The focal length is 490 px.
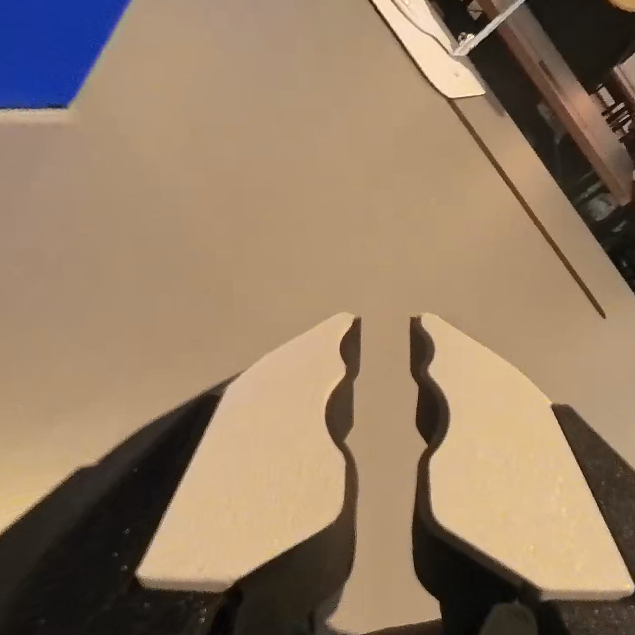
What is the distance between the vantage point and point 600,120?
6.037 feet

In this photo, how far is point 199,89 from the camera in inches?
9.30

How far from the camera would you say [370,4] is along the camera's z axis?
442mm

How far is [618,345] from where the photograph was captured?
44.2 cm

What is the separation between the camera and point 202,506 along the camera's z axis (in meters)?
0.073

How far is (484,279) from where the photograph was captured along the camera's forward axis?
322 millimetres

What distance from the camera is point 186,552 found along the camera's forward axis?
66mm

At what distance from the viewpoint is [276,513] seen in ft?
0.230

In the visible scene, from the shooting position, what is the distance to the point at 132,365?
0.496ft
